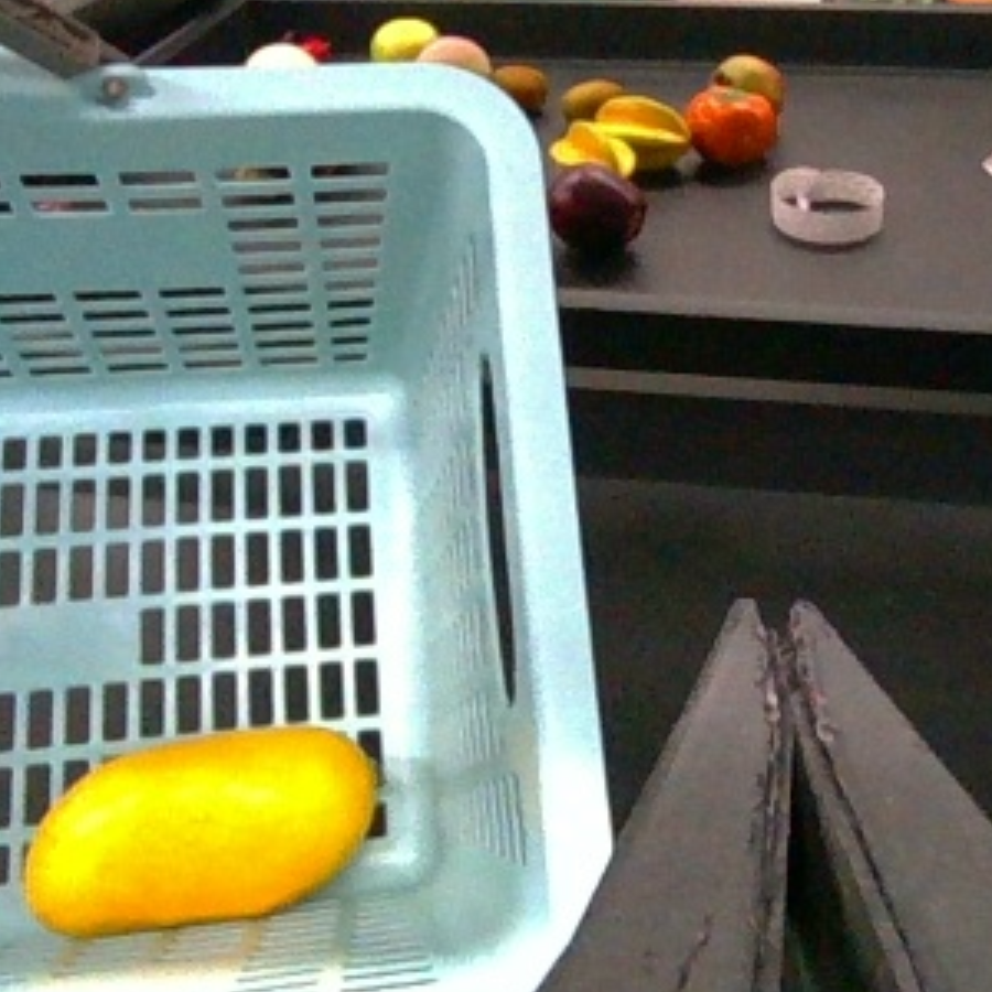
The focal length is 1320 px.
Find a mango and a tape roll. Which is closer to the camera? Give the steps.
Mango: pixel (203, 831), depth: about 44.8 cm
Tape roll: pixel (828, 203), depth: about 116.3 cm
Depths: 44.8 < 116.3
Closer: mango
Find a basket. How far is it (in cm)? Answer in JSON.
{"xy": [74, 388], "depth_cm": 53.7}
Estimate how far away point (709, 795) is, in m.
0.077
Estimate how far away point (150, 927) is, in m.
0.454
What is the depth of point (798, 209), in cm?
114.6
